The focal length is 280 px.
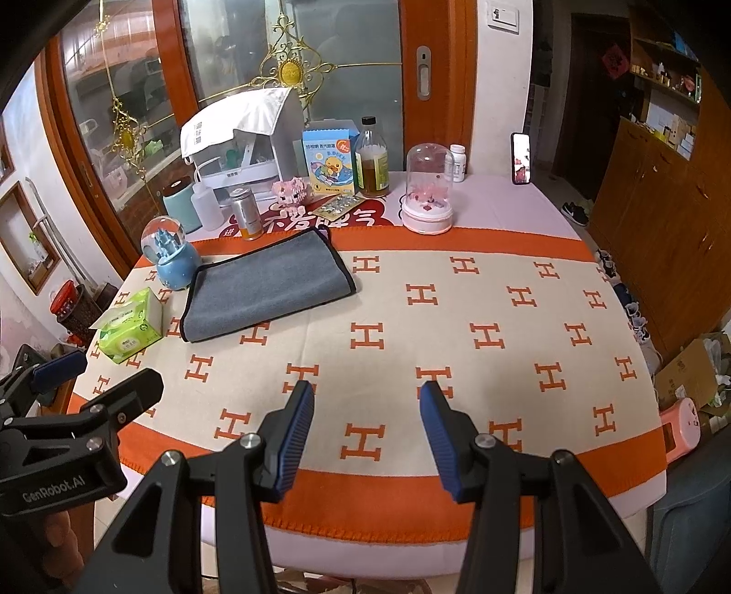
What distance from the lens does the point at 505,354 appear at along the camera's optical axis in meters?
0.36

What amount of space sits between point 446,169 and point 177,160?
1.97m

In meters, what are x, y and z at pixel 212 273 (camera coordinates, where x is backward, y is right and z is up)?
(-0.490, -0.304, 0.080)

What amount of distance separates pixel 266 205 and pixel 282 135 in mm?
191

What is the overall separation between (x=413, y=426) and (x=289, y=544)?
0.678 feet

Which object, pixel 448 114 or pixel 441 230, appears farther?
pixel 448 114

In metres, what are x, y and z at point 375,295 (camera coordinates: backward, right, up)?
(-0.440, 0.014, 0.029)

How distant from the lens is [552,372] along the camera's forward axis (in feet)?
1.09

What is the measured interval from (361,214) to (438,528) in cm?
58.6

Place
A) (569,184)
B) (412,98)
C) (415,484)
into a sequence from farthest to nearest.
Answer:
(569,184)
(412,98)
(415,484)

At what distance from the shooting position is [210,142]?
1.641 feet

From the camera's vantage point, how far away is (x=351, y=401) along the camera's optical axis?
33.6 centimetres

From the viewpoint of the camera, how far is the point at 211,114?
479 mm

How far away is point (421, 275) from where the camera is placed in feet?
1.52

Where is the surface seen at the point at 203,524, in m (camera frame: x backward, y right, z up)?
(-0.229, -0.204, -0.263)

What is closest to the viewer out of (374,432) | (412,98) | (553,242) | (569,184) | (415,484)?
(415,484)

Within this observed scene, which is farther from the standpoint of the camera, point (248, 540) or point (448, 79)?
point (448, 79)

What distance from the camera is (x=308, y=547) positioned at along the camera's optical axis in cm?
22.4

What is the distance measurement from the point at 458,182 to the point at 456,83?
288mm

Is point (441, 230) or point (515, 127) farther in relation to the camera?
point (515, 127)

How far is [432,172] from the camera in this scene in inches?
17.63

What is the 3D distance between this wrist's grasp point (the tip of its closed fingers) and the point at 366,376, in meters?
0.23

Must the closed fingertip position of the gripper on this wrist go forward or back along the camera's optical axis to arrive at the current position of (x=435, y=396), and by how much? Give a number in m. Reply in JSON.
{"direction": "back", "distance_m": 0.019}

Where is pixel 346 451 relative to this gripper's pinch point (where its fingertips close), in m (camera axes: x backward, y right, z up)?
(-0.168, -0.025, -0.123)

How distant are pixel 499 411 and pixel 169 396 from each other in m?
0.47

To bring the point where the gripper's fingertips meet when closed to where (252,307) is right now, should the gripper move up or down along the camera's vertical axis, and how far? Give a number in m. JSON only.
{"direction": "up", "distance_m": 0.047}

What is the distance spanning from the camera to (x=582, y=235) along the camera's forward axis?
1.72 metres
